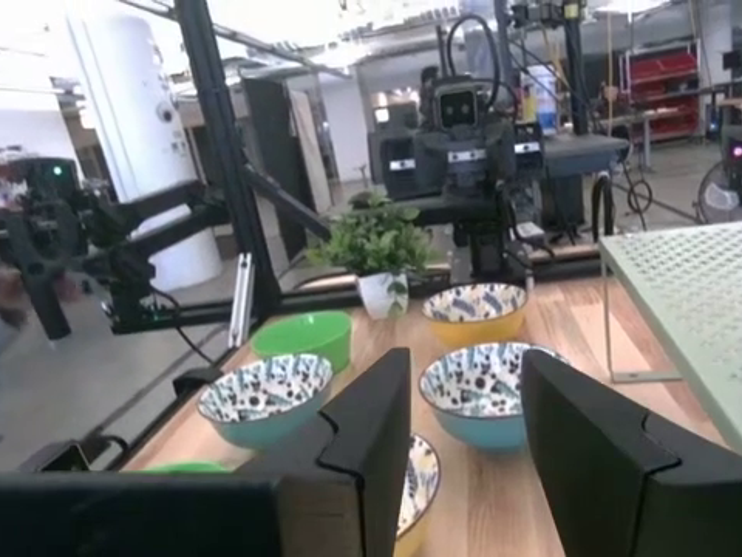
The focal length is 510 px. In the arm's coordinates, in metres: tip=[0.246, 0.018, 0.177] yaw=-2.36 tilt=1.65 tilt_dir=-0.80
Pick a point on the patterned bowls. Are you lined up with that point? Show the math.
Patterned bowls: at (473, 379)
Spot straight below the gripper: below the image
Error right in the image ≈ 0.015 m
Error up in the image ≈ 0.309 m
Image right, in the arm's axes = (cos(yaw), sin(yaw)) = (cos(-2.36), sin(-2.36)) = (-0.710, -0.704)
Image up, in the arm's axes = (-sin(yaw), cos(yaw)) = (0.704, -0.710)
Move = error right × image right + error up × image up = 0.015 × (-0.710, -0.704) + 0.309 × (0.704, -0.710) = (0.207, -0.230) m
Target = tip + move = (0.246, 0.018) + (0.207, -0.230) = (0.453, -0.212) m
Length of the move = √(0.207² + (-0.230)²) = 0.309 m
Lined up (within 0.02 m)? 0.309 ≥ 0.02, so no
